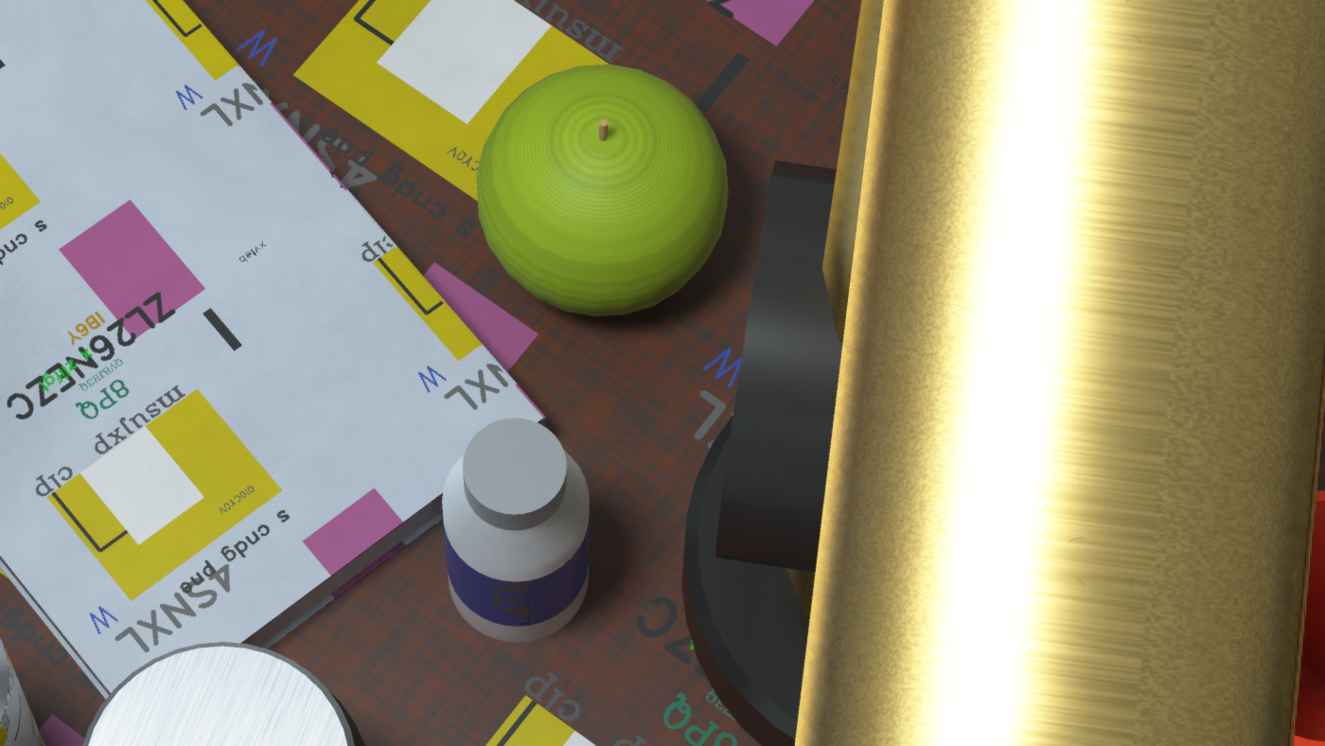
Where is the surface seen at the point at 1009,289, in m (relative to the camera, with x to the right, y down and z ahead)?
(0.057, -0.014, 0.636)

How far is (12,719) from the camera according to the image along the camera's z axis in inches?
41.79

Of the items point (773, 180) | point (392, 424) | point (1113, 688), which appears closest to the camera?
point (1113, 688)

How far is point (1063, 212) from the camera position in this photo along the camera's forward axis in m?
0.64

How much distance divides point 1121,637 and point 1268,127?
0.301ft

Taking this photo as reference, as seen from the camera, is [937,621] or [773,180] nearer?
[937,621]

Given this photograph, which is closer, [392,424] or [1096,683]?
[1096,683]

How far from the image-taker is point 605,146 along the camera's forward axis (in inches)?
46.10

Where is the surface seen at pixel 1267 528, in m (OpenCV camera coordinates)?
(0.100, 0.026, 0.637)

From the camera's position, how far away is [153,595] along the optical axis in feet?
3.82

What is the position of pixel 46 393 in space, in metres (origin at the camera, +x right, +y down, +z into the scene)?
(-0.191, 0.006, 1.190)

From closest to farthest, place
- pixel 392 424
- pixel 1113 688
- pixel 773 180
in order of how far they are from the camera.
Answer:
pixel 1113 688 → pixel 773 180 → pixel 392 424

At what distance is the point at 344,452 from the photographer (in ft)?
3.89

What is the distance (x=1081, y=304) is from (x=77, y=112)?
654 millimetres

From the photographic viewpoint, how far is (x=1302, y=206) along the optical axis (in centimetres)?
65.0

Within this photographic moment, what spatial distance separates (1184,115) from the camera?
63.8 cm

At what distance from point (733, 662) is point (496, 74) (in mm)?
230

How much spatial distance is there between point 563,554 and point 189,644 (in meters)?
0.12

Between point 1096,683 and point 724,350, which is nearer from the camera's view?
point 1096,683

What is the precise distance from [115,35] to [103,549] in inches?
6.97

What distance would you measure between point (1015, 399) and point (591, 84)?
0.57 meters

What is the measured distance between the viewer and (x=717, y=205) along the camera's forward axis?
119.1 cm

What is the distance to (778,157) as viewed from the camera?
125.2cm
